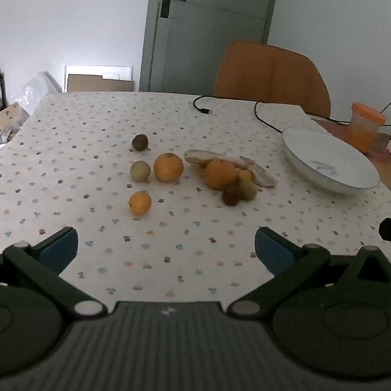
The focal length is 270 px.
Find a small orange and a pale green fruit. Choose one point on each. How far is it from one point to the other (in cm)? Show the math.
Small orange: pixel (140, 203), depth ≈ 28.3 cm
Pale green fruit: pixel (140, 171), depth ≈ 33.3 cm
Gap in the image plane ≈ 3.3 cm
Depth gap = 33.3 - 28.3 = 5.0 cm
Distance = √(gap in the image plane² + depth gap²) = √(3.3² + 5.0²) = 6.0 cm
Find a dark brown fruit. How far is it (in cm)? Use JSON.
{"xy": [140, 142], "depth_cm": 39.6}
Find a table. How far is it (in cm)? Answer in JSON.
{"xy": [84, 127], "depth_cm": 44.9}
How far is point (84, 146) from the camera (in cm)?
39.7
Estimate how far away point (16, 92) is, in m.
1.577
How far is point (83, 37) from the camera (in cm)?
154.1
